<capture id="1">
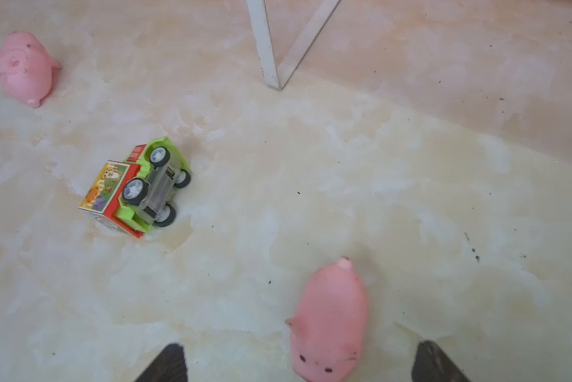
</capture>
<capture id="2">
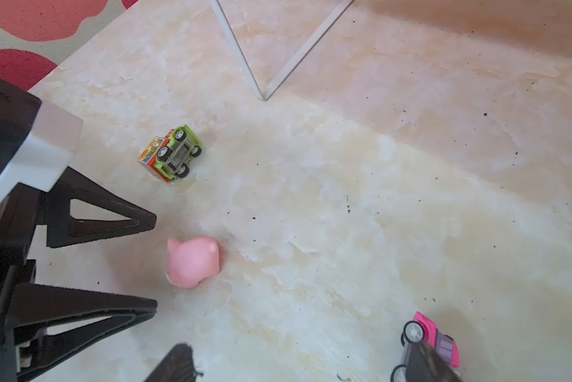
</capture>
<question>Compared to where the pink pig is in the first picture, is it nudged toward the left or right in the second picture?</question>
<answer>Left</answer>
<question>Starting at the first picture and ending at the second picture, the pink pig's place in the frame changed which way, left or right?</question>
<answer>Left</answer>
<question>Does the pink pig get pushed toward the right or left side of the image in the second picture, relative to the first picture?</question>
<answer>Left</answer>
